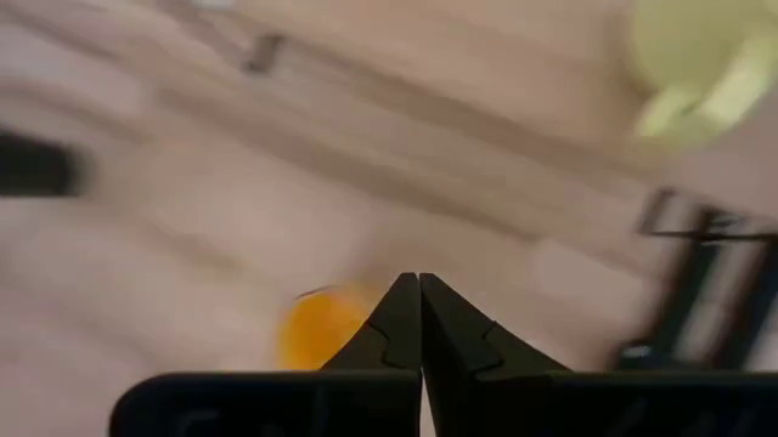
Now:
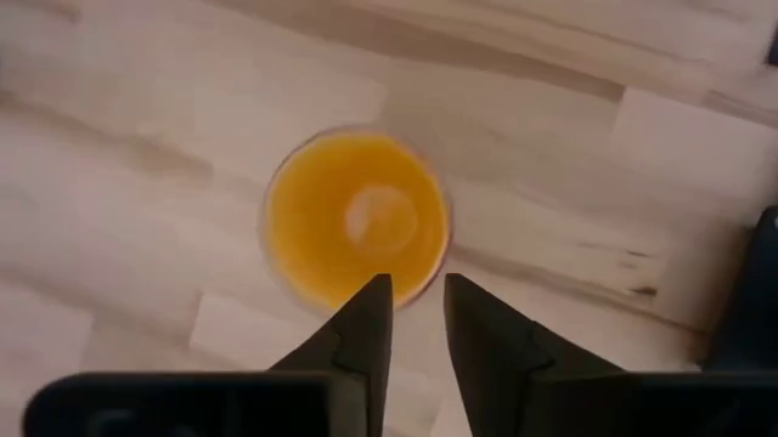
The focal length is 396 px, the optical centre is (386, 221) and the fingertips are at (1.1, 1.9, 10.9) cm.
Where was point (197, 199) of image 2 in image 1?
[230, 287]
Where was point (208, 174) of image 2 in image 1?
[239, 269]
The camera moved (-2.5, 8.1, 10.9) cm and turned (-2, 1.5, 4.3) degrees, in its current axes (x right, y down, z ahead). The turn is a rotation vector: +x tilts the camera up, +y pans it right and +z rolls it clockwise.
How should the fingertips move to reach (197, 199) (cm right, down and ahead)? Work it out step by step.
Match in image 1: (230, 287)
Lens distortion: small
Without the rotation = (230, 287) rotated by (2, -1.5, -4.3) degrees = (224, 285)
Disparity in y = 285 − 199 = 86 px
Pixels from centre = 285 − 221 = 64 px
Depth = (focal length × move down − pixels from centre × move ahead) / disparity = (396 × 8.1 − 64 × 10.9) / 86 = (3207.6 − 697.6) / 86 = 2510 / 86 = 29.2 cm
Right of the camera = (x − centre x) × depth / focal length = (197 − 386) × 29.2 / 396 = -13.9 cm
Down from the camera = (y − centre y) × depth / focal length = (199 − 221) × 29.2 / 396 = -1.6 cm
Offset = (right, down, depth) − fingertips = (-13.9, -1.6, 29.2) − (1.1, 1.9, 10.9) = (-15.0, -3.5, 18.3) cm
Between the fingers? no
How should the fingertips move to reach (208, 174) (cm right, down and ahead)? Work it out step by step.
Match in image 1: (239, 269)
Lens distortion: small
Without the rotation = (239, 269) rotated by (2, -1.5, -4.3) degrees = (231, 267)
Disparity in y = 267 − 174 = 93 px
Pixels from centre = 267 − 221 = 46 px
Depth = (focal length × move down − pixels from centre × move ahead) / disparity = (396 × 8.1 − 46 × 10.9) / 93 = (3207.6 − 501.4) / 93 = 2706.2 / 93 = 29.1 cm
Right of the camera = (x − centre x) × depth / focal length = (208 − 386) × 29.1 / 396 = -13.1 cm
Down from the camera = (y − centre y) × depth / focal length = (174 − 221) × 29.1 / 396 = -3.5 cm
Offset = (right, down, depth) − fingertips = (-13.1, -3.5, 29.1) − (1.1, 1.9, 10.9) = (-14.2, -5.4, 18.2) cm
Between the fingers? no
